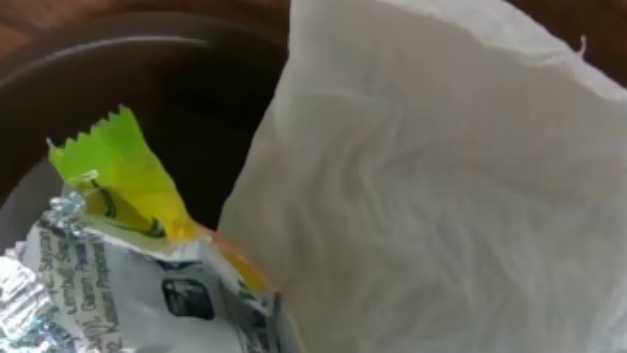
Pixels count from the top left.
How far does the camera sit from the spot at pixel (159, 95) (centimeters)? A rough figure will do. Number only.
12
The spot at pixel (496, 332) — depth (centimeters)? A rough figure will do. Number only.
10
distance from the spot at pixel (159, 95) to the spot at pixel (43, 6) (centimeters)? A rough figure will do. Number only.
3
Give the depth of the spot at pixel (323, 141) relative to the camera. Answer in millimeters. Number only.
94
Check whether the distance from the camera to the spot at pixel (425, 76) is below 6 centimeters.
No
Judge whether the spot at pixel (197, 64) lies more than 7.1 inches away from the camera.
No
